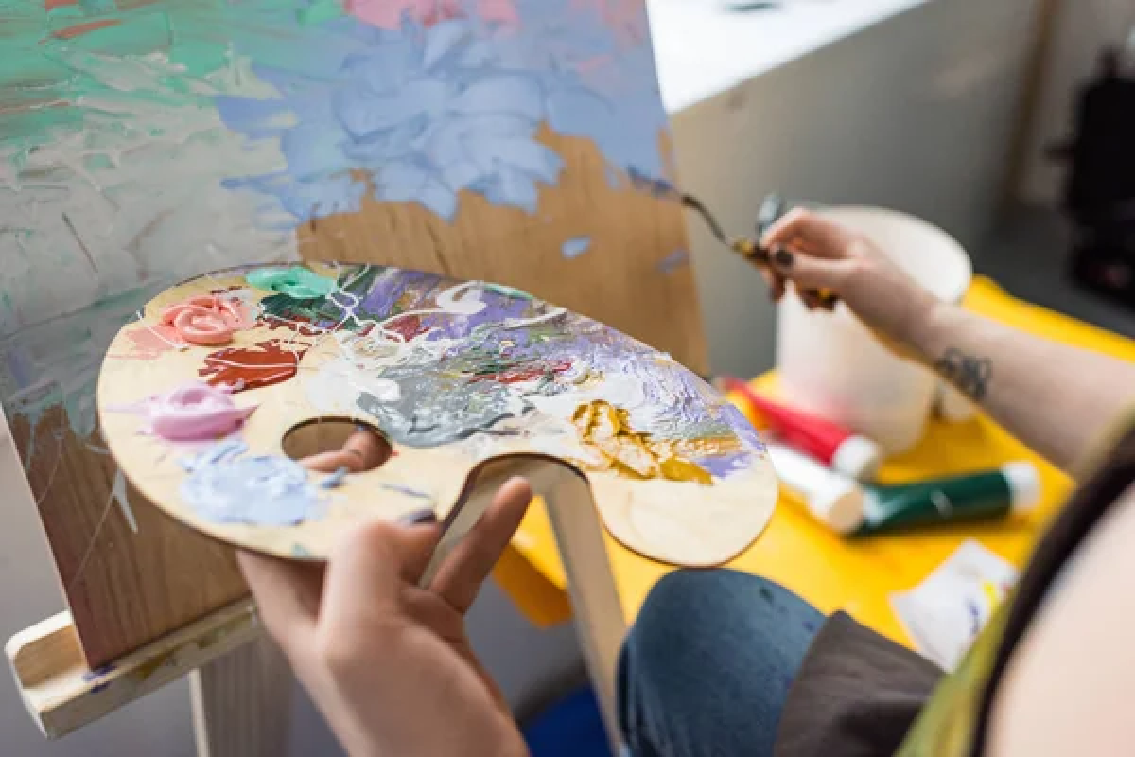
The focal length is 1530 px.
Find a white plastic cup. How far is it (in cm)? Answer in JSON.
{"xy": [854, 352], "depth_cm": 111.6}
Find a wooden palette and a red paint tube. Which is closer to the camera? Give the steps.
Wooden palette: at (428, 411), depth ≈ 78.3 cm
Red paint tube: at (814, 434), depth ≈ 113.1 cm
Compare the depths: 78.3 < 113.1
Answer: wooden palette
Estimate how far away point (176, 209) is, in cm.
83.0
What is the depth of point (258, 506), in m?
0.730
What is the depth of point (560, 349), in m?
0.819
